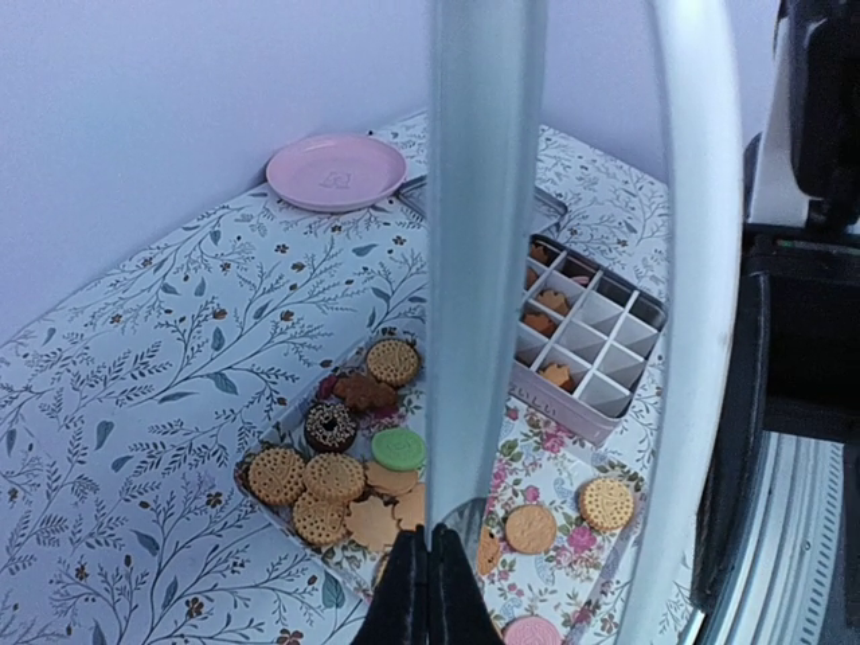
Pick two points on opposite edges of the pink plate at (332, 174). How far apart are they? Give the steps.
True size ~ 19.4 cm
Opposite edges: (266, 173), (405, 173)
Apparent size = 405 - 266 = 139 px
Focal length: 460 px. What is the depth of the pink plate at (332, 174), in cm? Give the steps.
Distance from the camera = focal length * true size / apparent size = 460 * 19.4 / 139 = 64.2 cm
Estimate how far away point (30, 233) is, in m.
0.365
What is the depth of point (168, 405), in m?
0.372
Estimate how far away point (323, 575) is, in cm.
29.5
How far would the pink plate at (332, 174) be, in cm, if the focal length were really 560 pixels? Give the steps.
Distance from the camera = focal length * true size / apparent size = 560 * 19.4 / 139 = 78.2 cm
